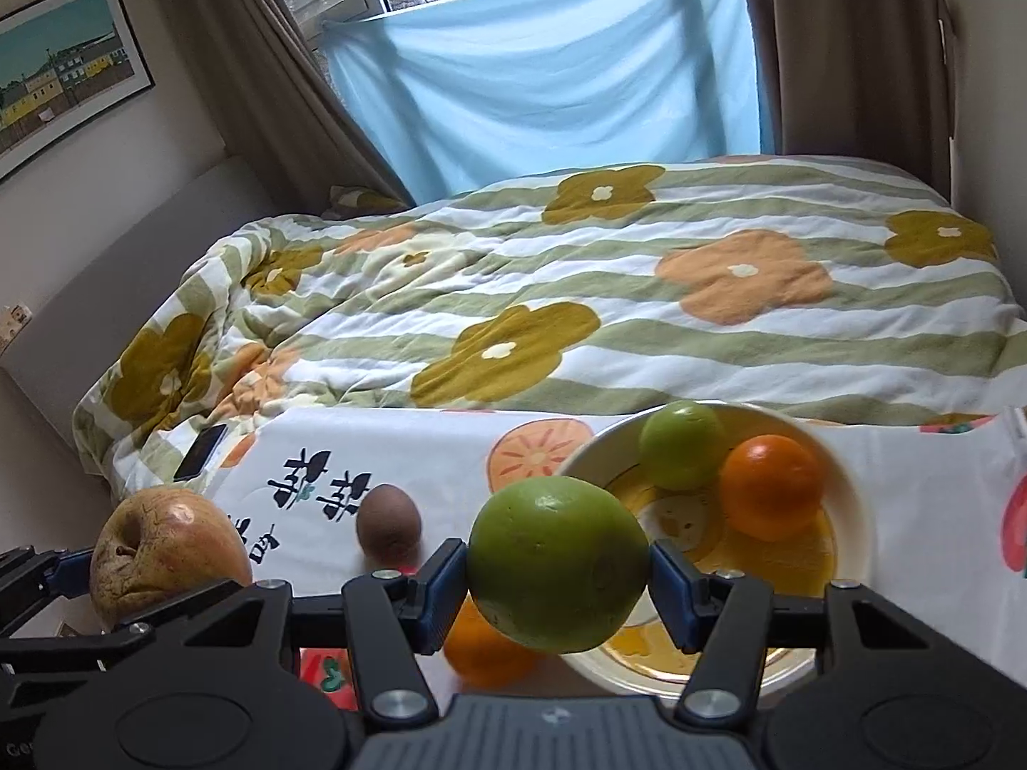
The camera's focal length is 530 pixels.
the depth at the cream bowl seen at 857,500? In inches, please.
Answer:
10.2 in
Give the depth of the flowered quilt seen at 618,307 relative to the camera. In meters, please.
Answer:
0.800 m
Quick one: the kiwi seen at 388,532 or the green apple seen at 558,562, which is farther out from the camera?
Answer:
the kiwi
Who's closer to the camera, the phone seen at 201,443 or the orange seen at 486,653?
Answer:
the orange
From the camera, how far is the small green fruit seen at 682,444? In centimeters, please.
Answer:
30.4 cm
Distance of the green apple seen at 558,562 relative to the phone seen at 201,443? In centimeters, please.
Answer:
103.9 cm
